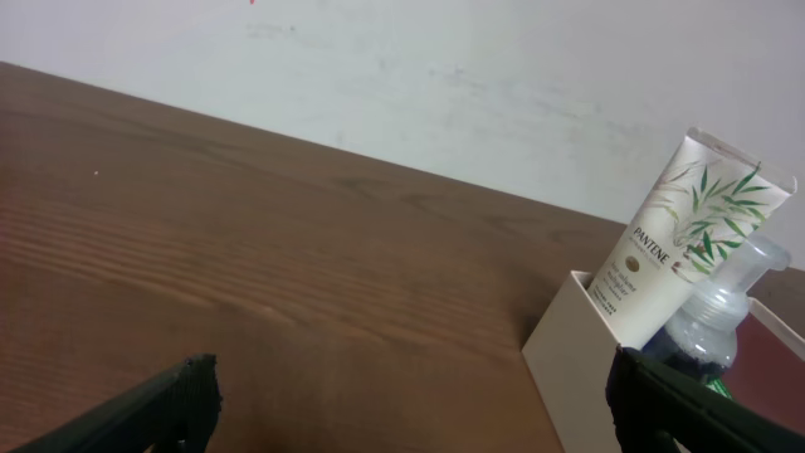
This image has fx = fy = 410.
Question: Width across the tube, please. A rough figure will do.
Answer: 2 in

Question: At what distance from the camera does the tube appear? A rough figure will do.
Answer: 9 in

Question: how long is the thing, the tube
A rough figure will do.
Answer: 5 in

